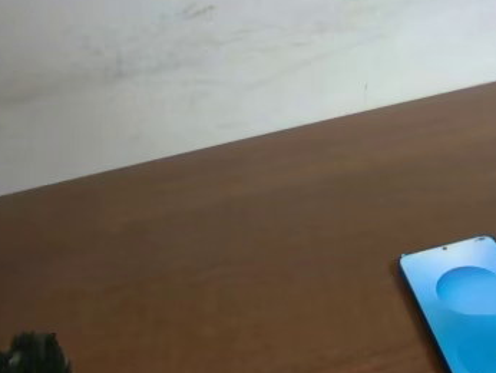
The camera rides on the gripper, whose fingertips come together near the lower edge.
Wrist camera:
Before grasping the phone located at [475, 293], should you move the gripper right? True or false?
true
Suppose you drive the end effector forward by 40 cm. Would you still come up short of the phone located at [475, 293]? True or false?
false
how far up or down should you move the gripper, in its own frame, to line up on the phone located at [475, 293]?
down: 12.3 cm
